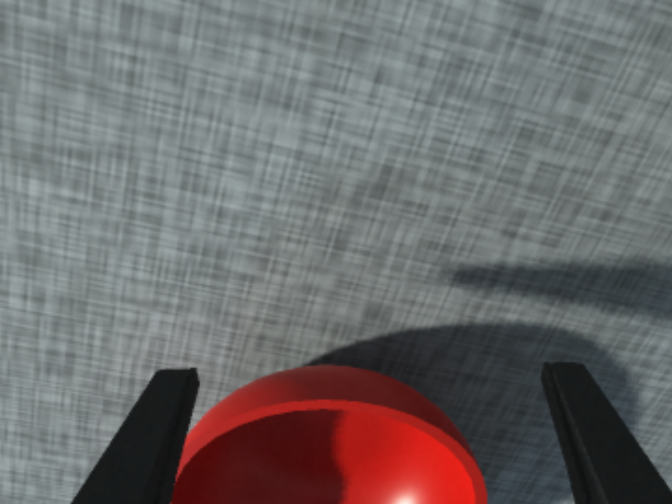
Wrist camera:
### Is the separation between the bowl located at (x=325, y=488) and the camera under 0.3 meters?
Yes.

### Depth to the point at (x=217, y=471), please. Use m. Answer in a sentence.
In camera coordinates, the point at (x=217, y=471) has a depth of 0.190 meters.

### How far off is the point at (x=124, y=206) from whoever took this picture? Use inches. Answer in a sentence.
The point at (x=124, y=206) lies at roughly 6.0 inches from the camera.

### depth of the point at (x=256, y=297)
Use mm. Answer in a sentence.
Relative to the camera, the point at (x=256, y=297) sits at a depth of 168 millimeters.

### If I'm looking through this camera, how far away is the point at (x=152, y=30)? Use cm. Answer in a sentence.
The camera is separated from the point at (x=152, y=30) by 12.8 centimeters.

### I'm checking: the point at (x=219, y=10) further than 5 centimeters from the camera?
Yes.

